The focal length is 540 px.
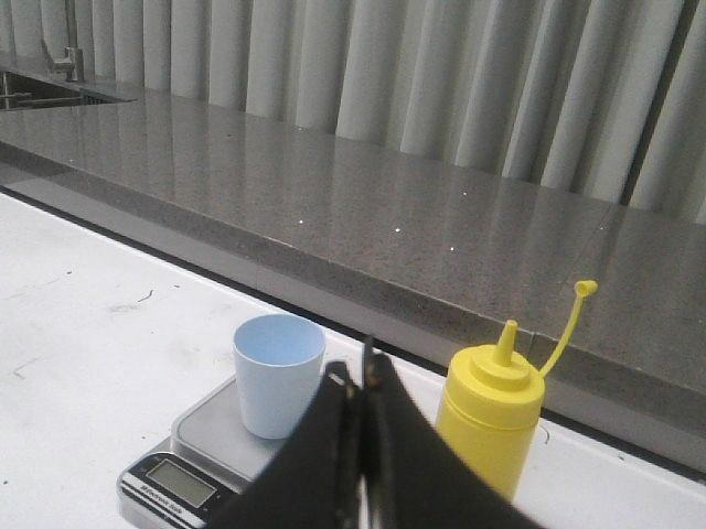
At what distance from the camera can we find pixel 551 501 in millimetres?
475

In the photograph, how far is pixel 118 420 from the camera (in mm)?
504

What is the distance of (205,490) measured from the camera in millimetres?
415

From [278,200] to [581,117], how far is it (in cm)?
63.2

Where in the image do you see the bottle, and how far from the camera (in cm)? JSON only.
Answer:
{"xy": [492, 417], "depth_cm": 33.6}

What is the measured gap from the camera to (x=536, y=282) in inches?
26.22

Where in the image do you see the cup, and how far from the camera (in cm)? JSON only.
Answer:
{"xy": [278, 373], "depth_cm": 40.8}

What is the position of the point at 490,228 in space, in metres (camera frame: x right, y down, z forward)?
(0.216, -0.036, 0.833)

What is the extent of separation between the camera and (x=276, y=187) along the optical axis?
35.12 inches

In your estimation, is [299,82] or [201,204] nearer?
[201,204]

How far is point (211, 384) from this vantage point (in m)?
0.567

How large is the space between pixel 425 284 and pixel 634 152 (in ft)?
2.126

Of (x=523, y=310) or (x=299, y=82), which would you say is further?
(x=299, y=82)

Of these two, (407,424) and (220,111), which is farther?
(220,111)

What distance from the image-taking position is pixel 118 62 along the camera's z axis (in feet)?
5.550

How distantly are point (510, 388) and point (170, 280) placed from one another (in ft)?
1.809

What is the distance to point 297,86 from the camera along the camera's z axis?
4.679 ft

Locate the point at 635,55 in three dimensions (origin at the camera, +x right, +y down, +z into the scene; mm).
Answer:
(514, -352, 984)

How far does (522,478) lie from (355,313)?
0.261m
